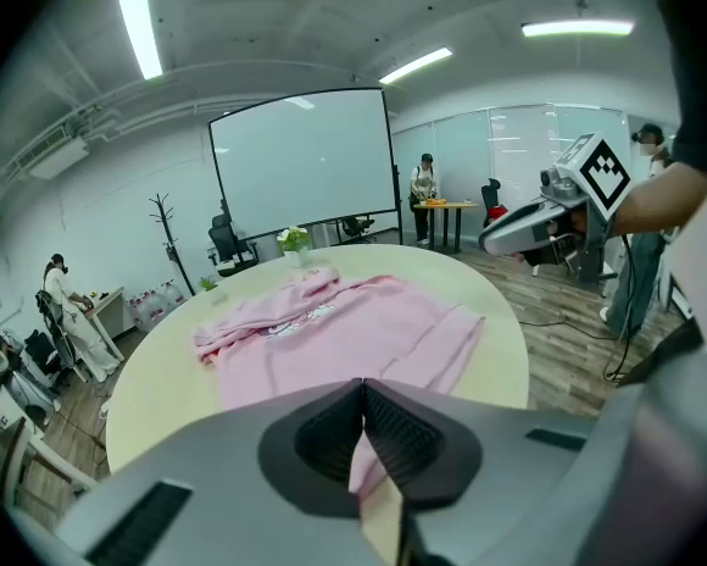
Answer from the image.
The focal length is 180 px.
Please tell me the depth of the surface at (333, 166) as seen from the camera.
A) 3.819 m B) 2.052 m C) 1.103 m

C

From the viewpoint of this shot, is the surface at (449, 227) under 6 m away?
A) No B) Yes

B

